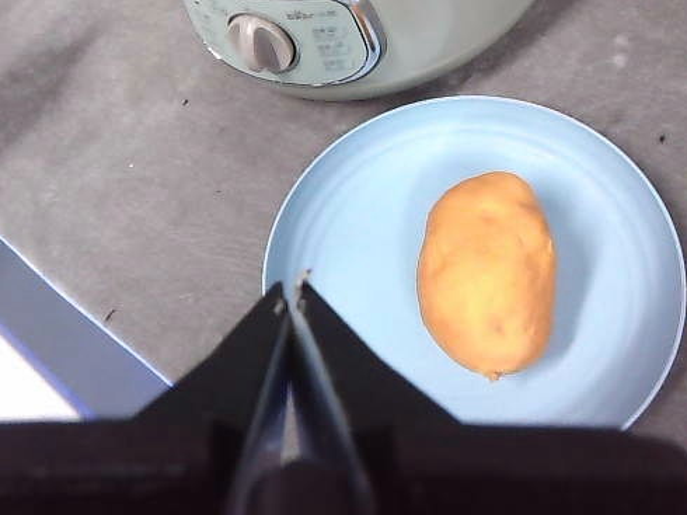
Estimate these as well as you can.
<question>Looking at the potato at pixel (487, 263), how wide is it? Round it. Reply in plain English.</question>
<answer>The real width of the potato at pixel (487, 263) is roughly 2 in.</answer>
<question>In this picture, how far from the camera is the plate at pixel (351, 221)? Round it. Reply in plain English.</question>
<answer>Along the camera's viewing axis, the plate at pixel (351, 221) is 14 in out.</answer>
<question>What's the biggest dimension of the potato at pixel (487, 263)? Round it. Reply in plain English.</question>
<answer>The overall length of the potato at pixel (487, 263) works out to 4 in.</answer>
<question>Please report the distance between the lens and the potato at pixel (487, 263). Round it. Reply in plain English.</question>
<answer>The estimated depth of the potato at pixel (487, 263) from the camera is 11 in.</answer>
